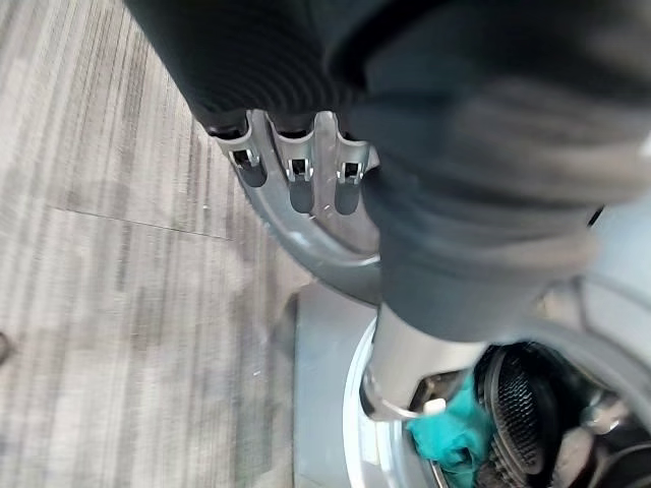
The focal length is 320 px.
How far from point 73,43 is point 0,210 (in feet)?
1.015

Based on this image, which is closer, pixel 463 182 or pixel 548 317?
pixel 463 182

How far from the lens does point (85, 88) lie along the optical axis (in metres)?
0.519

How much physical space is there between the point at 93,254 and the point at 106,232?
0.039 meters

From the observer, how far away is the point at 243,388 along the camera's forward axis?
1.850 ft

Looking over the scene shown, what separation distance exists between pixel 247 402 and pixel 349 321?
239 millimetres

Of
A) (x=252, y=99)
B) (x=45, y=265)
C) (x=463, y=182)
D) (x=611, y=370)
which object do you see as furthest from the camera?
(x=45, y=265)

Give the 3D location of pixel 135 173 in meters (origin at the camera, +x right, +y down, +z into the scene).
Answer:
(-0.328, -0.150, 0.535)

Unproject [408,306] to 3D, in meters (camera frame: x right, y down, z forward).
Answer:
(0.016, 0.009, 0.067)

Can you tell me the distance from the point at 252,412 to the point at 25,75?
64.6 centimetres

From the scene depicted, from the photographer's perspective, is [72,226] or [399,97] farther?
[72,226]

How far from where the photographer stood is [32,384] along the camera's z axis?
41.7 centimetres

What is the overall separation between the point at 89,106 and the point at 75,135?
5.9 centimetres

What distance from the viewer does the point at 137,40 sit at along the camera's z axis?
0.585m

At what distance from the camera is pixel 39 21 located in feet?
1.638

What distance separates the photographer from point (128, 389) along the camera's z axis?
0.474 m

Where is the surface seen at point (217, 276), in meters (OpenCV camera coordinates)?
(-0.208, 0.024, 0.577)

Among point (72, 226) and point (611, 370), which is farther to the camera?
point (72, 226)

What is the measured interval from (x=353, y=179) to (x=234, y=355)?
1.571 ft

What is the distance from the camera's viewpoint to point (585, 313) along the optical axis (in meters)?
0.289

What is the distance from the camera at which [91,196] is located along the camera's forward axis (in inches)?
19.46

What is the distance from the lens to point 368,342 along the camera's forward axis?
47.2cm

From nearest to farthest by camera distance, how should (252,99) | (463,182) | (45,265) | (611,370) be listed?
(463,182), (252,99), (611,370), (45,265)
